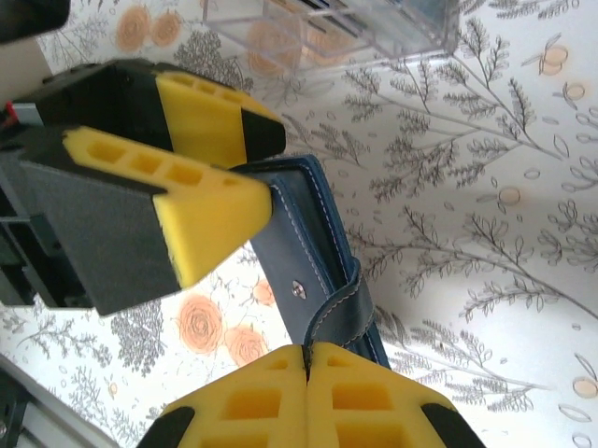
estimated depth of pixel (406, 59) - 20.3cm
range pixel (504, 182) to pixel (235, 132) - 13.2cm
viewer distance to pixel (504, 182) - 17.7cm
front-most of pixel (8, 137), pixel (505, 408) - Pixel (8, 137)
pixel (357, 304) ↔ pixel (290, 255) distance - 3.1cm
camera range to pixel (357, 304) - 13.3cm
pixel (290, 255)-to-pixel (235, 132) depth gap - 3.5cm
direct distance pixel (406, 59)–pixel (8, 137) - 18.7cm
